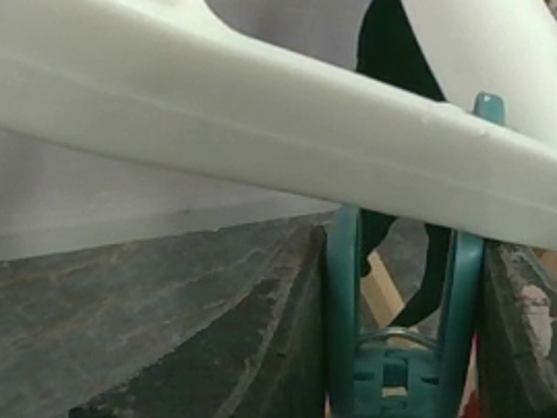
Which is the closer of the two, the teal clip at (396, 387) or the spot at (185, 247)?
the teal clip at (396, 387)

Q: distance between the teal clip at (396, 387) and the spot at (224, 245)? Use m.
Estimated: 0.534 meters.

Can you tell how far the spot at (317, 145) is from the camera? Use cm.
Its depth is about 9.7 centimeters.

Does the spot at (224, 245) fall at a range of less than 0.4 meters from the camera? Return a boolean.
False

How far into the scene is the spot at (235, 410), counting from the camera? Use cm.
Roughly 7.9 centimeters.

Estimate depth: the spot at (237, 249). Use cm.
The spot at (237, 249) sits about 66.8 centimeters away.

